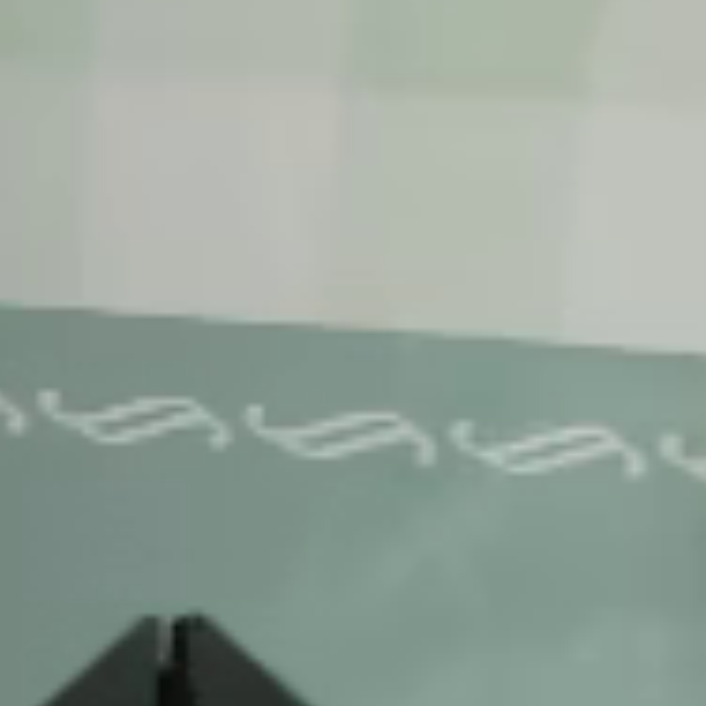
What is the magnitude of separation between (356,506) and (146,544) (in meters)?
0.040

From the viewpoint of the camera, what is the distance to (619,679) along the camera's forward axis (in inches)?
13.02

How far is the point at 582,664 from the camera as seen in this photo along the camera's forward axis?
1.081ft

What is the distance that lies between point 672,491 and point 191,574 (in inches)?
3.48

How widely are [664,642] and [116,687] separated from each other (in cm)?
17.8

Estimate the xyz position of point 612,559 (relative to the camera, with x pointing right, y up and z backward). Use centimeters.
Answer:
(4.7, -3.8, -32.2)

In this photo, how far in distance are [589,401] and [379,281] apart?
0.043 meters

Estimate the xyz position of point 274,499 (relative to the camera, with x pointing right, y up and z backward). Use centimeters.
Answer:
(-1.4, -2.7, -31.6)

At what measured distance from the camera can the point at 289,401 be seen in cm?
31.1

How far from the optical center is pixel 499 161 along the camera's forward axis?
298mm

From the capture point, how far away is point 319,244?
0.302m

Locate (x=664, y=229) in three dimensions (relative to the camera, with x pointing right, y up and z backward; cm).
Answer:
(5.3, 2.1, -30.3)

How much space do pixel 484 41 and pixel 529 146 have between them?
0.064 feet

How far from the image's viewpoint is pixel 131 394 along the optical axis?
0.309 meters

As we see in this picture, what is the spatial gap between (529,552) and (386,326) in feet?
0.167

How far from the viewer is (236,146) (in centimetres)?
29.6

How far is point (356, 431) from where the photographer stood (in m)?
0.313

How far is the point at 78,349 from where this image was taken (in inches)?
12.06
